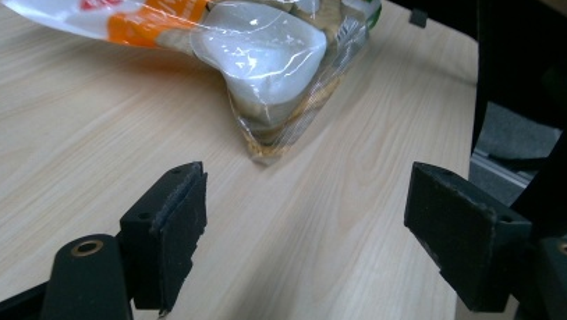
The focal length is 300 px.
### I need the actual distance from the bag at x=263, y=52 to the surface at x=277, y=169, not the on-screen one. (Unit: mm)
77 millimeters

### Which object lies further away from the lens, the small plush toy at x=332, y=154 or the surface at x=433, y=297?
The camera can't see the small plush toy from here.

